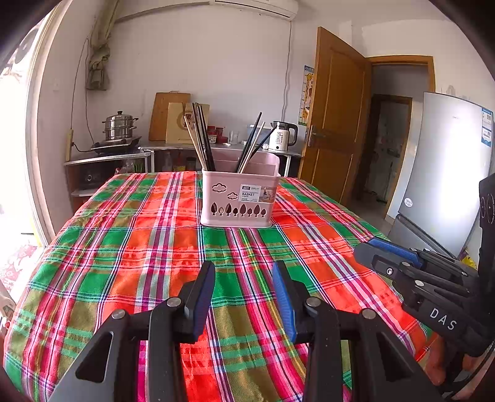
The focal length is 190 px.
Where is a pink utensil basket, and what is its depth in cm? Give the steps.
Position in the image: (236, 200)
Edge pixels: (202, 187), (275, 190)
Apparent size = sqrt((275 - 202)**2 + (190 - 187)**2) = 73 px
Actual size ~ 13.7 cm
Depth = focal length * actual size / apparent size = 190 * 13.7 / 73 = 35.7 cm
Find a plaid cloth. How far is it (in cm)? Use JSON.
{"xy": [127, 251], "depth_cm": 26.1}
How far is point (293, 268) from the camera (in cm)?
28.6
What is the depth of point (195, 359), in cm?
14.3
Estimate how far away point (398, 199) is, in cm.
214.6
